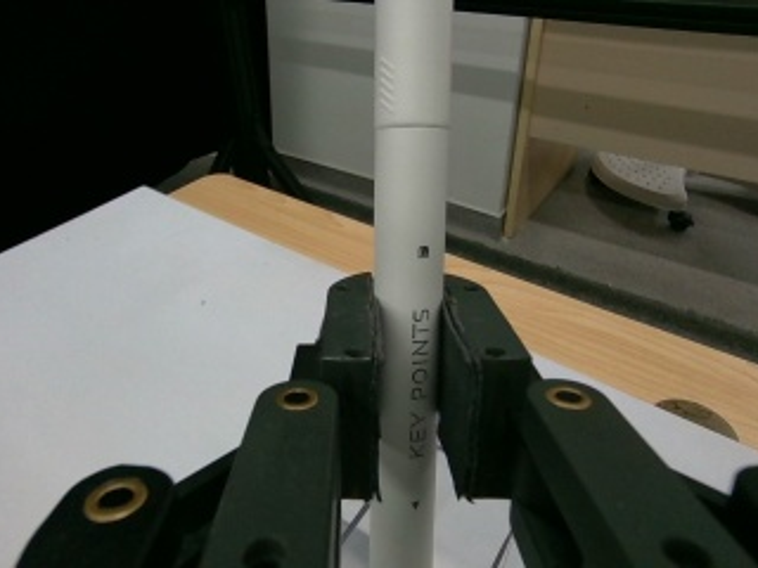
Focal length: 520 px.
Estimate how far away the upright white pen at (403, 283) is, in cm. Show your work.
Actual size ≈ 1.2 cm
Endpoints: (375, 283), (441, 284)
Size in the image = √((441 - 375)² + (284 - 283)²) = 66 px
Distance from the camera = focal length · actual size / size in the image = 520 · 1.2 / 66 = 9.5 cm
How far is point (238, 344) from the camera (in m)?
0.369
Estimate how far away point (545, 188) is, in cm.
168.7
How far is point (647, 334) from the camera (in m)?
0.388
